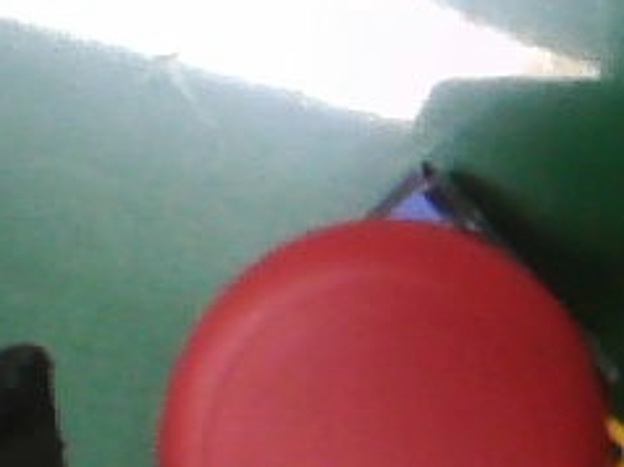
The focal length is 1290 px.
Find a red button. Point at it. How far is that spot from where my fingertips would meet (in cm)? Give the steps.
Where the fingertips would meet: pixel (498, 440), depth: about 11.7 cm
Red button: pixel (384, 442), depth: about 9.5 cm
Forward = object depth - fingertip depth = 9.5 - 11.7 = -2.2 cm
Right of the fingertips: about -0.9 cm
Down from the fingertips: about -0.6 cm
Straight-line distance = sqrt(forward^2 + right^2 + down^2) = sqrt((-2.2)^2 + (-0.9)^2 + (-0.6)^2) = 2.5 cm
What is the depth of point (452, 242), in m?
0.104
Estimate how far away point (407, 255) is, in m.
0.102
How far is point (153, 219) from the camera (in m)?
0.184
